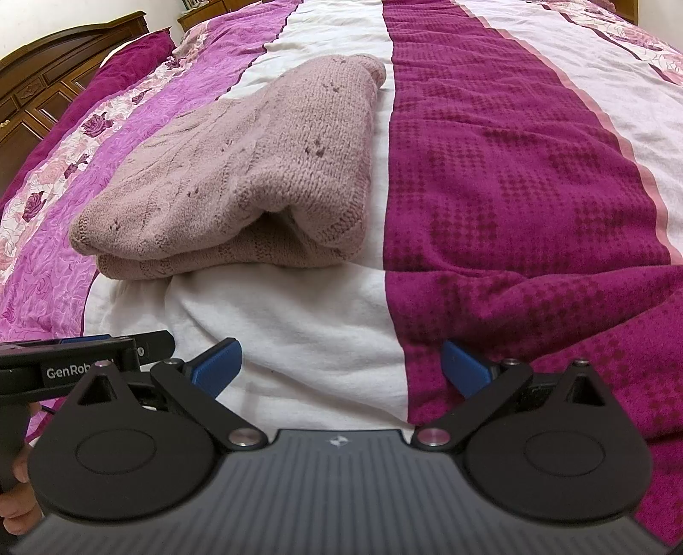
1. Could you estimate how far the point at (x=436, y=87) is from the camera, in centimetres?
26.9
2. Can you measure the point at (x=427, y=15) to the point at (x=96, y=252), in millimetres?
700
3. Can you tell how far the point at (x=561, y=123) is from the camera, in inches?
7.1
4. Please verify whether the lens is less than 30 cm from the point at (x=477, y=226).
Yes.
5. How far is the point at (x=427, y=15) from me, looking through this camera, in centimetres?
49.4
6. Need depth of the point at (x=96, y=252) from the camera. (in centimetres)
17.6
